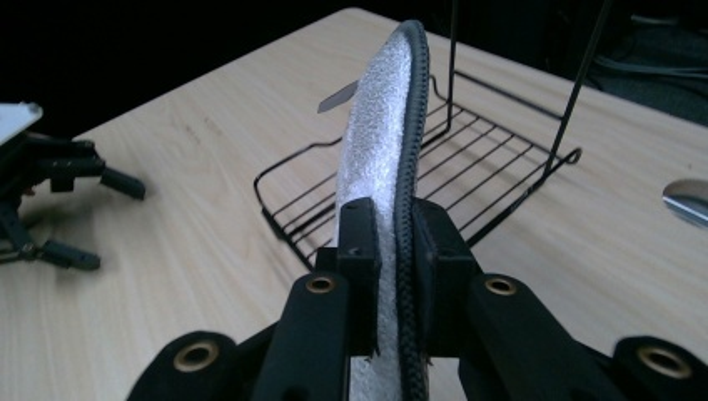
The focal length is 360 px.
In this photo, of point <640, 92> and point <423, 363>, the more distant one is point <640, 92>.
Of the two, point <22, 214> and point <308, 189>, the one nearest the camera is point <308, 189>.
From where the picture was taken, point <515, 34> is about one hundred twenty-four centimetres away.
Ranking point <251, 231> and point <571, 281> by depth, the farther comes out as point <251, 231>.
